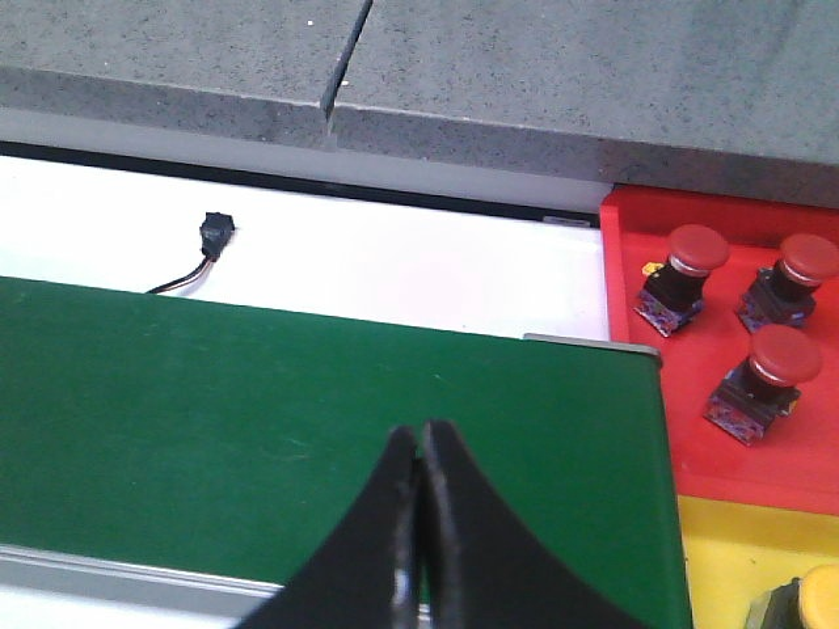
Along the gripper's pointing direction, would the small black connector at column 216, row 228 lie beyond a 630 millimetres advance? No.
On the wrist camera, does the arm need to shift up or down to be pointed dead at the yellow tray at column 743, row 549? Down.
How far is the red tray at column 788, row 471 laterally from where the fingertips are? Right by 221 millimetres.
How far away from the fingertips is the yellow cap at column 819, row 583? 210 millimetres.
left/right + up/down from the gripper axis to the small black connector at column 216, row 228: Left by 157 millimetres, down by 51 millimetres.
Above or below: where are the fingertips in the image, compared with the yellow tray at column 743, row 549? Above.
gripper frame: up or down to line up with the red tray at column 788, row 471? Down.
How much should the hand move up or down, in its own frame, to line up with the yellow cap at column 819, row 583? Down by 115 millimetres.
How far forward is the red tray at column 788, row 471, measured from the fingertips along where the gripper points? 237 millimetres.
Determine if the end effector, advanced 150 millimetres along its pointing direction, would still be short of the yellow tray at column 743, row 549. Yes.
